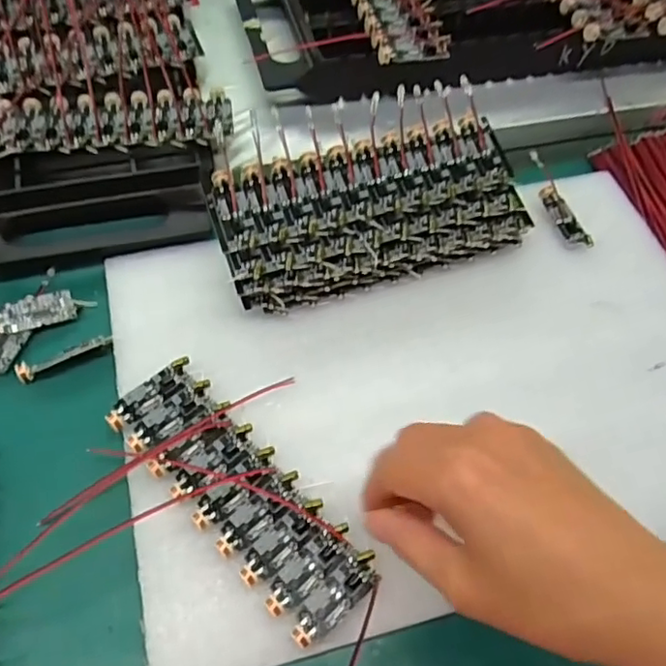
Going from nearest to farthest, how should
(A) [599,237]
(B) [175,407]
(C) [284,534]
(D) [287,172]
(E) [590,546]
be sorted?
(E) [590,546] < (C) [284,534] < (B) [175,407] < (D) [287,172] < (A) [599,237]

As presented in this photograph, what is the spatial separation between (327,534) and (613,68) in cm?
39.1

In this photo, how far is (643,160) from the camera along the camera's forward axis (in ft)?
1.302

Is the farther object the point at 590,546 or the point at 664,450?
the point at 664,450

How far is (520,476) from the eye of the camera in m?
0.193

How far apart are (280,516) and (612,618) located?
5.38 inches

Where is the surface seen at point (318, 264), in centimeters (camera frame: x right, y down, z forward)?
(-0.7, -3.4, 30.7)

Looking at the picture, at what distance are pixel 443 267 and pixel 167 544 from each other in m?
0.201

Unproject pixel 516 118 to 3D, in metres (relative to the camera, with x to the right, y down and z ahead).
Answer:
(0.125, -0.146, 0.414)

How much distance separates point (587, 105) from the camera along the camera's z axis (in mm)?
416

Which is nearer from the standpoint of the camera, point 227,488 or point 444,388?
point 227,488

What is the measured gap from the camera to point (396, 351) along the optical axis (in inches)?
12.36

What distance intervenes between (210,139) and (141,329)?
0.120 metres

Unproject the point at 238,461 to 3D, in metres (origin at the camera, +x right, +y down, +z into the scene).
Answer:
(-0.043, 0.059, 0.277)

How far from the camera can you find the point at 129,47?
1.306 feet

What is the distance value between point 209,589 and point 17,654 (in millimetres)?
80

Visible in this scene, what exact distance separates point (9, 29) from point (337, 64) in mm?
222

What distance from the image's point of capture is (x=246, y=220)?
0.308 meters

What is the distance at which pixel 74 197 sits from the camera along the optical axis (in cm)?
34.6

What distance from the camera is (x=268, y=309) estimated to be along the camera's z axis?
0.319m

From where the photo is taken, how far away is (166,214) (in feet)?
1.157

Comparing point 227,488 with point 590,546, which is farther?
point 227,488

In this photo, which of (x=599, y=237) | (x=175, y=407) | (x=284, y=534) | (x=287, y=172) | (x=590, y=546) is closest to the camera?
(x=590, y=546)
